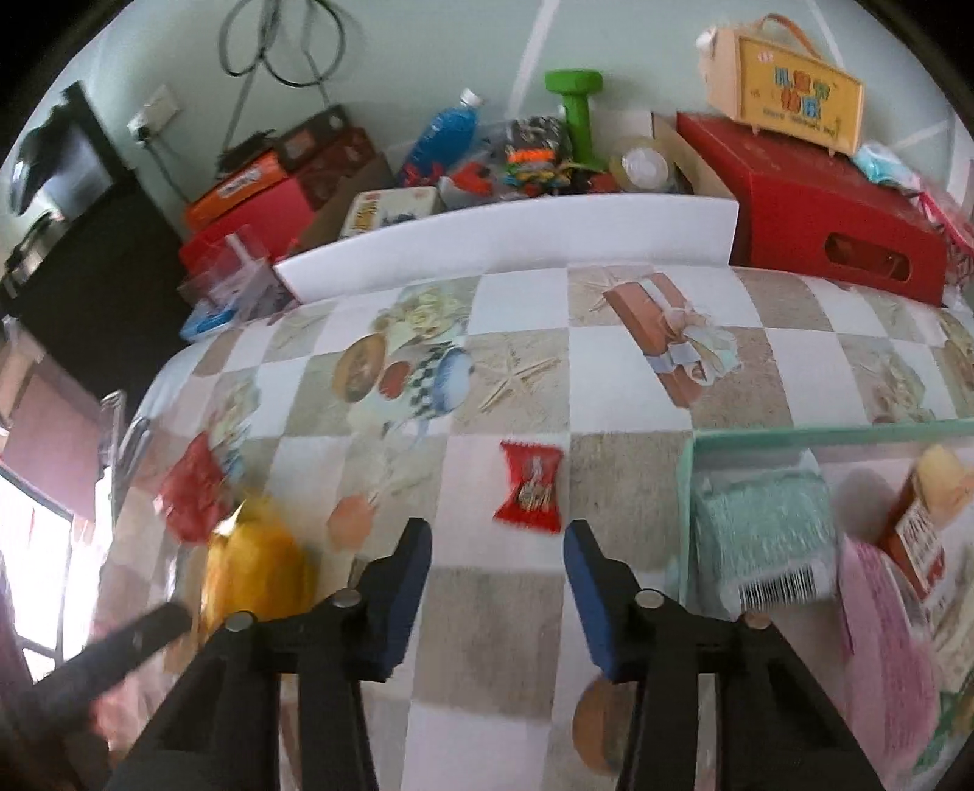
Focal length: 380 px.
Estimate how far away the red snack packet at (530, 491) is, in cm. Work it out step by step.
Actual span ≈ 3.7 cm
Endpoints: (527, 526), (535, 444)
Span in the image = √((535 − 527)² + (526 − 444)²) = 82 px
Distance from the camera = focal length × actual span ÷ span in the image = 380 × 3.7 ÷ 82 = 17.1 cm
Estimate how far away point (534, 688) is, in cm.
12.6
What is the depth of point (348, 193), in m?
0.390
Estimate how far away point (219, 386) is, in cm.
27.4
